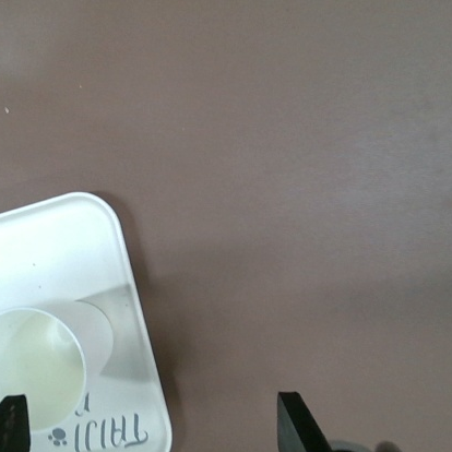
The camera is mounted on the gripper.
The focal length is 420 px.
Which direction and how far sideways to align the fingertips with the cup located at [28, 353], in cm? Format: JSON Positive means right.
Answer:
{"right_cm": -10.6}
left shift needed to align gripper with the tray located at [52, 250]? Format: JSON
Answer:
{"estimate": true}
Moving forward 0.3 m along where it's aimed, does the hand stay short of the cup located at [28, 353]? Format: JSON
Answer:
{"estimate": false}
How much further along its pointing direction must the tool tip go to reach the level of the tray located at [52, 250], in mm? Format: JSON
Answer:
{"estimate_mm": 176}
